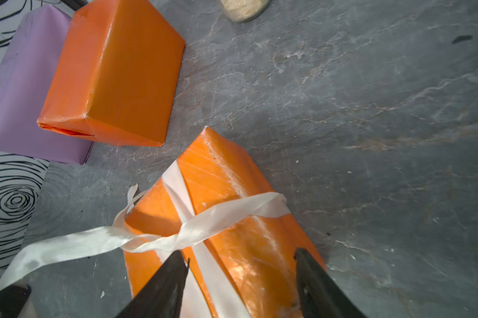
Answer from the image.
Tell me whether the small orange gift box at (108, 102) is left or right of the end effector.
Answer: left
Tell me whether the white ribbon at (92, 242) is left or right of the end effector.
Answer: left
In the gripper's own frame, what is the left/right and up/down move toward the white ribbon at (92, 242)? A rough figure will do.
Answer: 11 cm to the left, 3 cm down
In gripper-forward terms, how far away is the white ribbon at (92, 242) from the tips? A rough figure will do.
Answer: 3 cm
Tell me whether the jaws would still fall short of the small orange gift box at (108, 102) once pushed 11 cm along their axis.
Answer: yes
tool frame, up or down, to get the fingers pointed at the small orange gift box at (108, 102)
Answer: up
